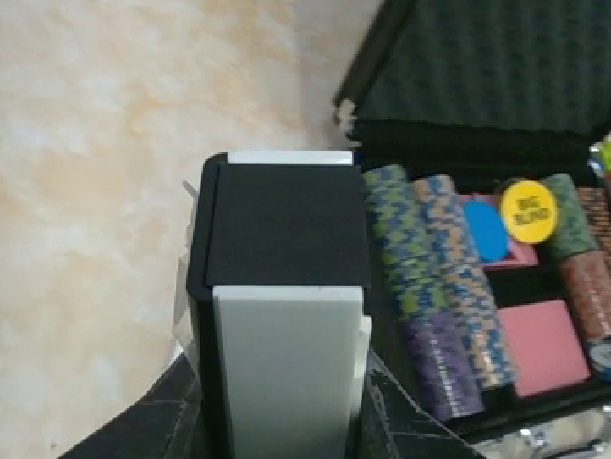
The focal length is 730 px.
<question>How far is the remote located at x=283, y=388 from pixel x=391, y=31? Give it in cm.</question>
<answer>38.6 cm or so.</answer>
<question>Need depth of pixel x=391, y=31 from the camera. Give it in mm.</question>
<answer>It's 456 mm away.</answer>
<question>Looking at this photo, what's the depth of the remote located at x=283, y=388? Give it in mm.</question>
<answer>About 102 mm.</answer>
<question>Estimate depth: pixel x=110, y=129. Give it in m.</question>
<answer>Roughly 0.449 m from the viewpoint.</answer>
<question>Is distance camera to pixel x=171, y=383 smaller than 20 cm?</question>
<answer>Yes</answer>
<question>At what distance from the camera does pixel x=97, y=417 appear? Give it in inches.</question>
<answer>Estimated at 14.6 in.</answer>
